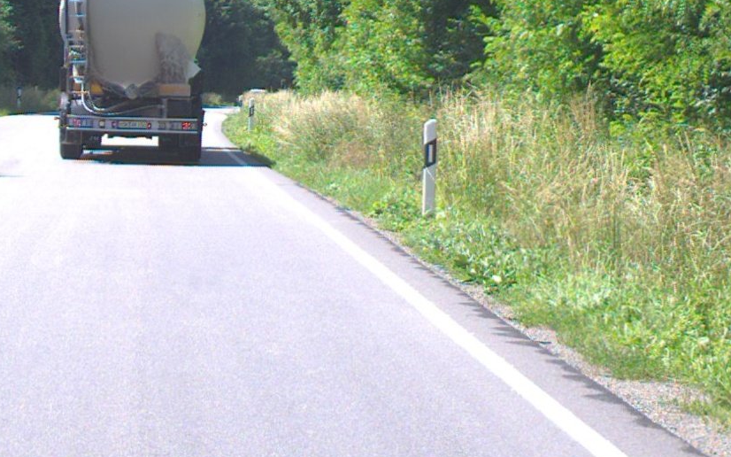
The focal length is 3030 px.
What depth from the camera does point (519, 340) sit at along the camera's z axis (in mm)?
17440

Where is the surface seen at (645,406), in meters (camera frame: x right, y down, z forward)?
(1.30, 0.82, 14.21)

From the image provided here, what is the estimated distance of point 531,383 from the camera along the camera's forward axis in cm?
1501

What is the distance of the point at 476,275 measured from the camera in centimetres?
2309

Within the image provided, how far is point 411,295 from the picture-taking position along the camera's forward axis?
2057cm

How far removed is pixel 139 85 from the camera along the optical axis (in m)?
51.3

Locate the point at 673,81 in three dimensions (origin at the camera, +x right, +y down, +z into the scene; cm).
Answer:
(392, -186, 3886)

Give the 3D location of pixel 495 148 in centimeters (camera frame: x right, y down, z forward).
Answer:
(150, -92, 3535)

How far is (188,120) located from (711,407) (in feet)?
121

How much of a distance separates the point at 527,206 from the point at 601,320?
1111 cm

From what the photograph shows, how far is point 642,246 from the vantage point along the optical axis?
72.2 ft

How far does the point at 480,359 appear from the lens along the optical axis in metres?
16.2

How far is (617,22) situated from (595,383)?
24.2 metres

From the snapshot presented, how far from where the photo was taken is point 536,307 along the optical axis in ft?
66.2

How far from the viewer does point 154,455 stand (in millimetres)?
12133

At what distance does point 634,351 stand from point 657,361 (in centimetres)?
98
